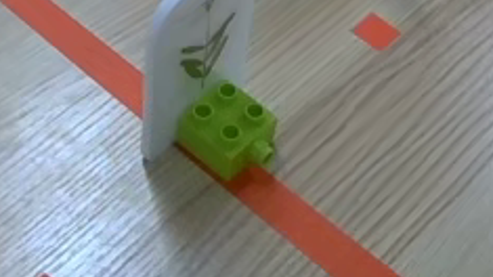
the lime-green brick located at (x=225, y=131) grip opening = 4.1 centimeters
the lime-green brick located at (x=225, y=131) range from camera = 35.6 centimeters
